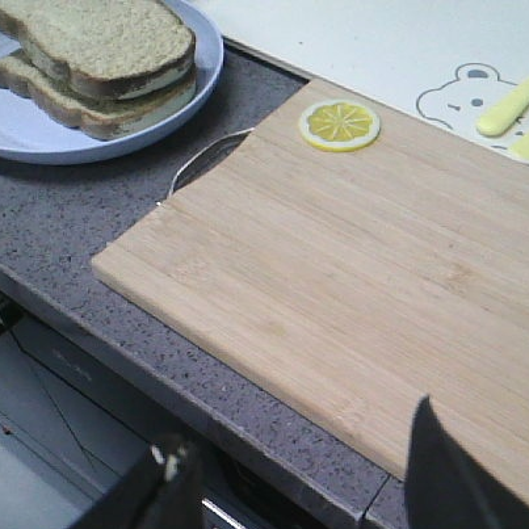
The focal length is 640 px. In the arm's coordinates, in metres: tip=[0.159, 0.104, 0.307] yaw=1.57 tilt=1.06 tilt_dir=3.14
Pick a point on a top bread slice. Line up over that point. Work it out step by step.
Top bread slice: pixel (114, 49)
Where the gripper would land: below the image
Error right in the image ≈ -0.124 m
Error up in the image ≈ 0.382 m
Image right, in the arm's axes = (cos(yaw), sin(yaw)) = (cos(1.57), sin(1.57)) = (0.001, 1.000)
Image up, in the arm's axes = (-sin(yaw), cos(yaw)) = (-1.000, 0.001)
Move = error right * image right + error up * image up = -0.124 * (0.001, 1.000) + 0.382 * (-1.000, 0.001) = (-0.382, -0.124) m
Goal = tip + move = (0.159, 0.104) + (-0.382, -0.124) = (-0.223, -0.020) m
Distance to move = sqrt((-0.382)^2 + (-0.124)^2) = 0.402 m
Lined up already (within 0.02 m)? 0.402 >= 0.02, so no
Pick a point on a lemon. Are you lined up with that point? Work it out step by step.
Lemon: pixel (334, 125)
Where the gripper would land: below the image
Error right in the image ≈ 0.030 m
Error up in the image ≈ 0.341 m
Image right, in the arm's axes = (cos(yaw), sin(yaw)) = (cos(1.57), sin(1.57)) = (0.001, 1.000)
Image up, in the arm's axes = (-sin(yaw), cos(yaw)) = (-1.000, 0.001)
Move = error right * image right + error up * image up = 0.030 * (0.001, 1.000) + 0.341 * (-1.000, 0.001) = (-0.341, 0.030) m
Goal = tip + move = (0.159, 0.104) + (-0.341, 0.030) = (-0.182, 0.134) m
Distance to move = sqrt((-0.341)^2 + 0.030^2) = 0.342 m
Lined up (within 0.02 m)? 0.342 >= 0.02, so no
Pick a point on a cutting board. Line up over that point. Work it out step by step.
Cutting board: pixel (412, 265)
Where the gripper would land: below the image
Error right in the image ≈ 0.070 m
Error up in the image ≈ 0.213 m
Image right, in the arm's axes = (cos(yaw), sin(yaw)) = (cos(1.57), sin(1.57)) = (0.001, 1.000)
Image up, in the arm's axes = (-sin(yaw), cos(yaw)) = (-1.000, 0.001)
Move = error right * image right + error up * image up = 0.070 * (0.001, 1.000) + 0.213 * (-1.000, 0.001) = (-0.213, 0.070) m
Goal = tip + move = (0.159, 0.104) + (-0.213, 0.070) = (-0.054, 0.174) m
Distance to move = sqrt((-0.213)^2 + 0.070^2) = 0.224 m
Lined up already (within 0.02 m)? 0.224 >= 0.02, so no
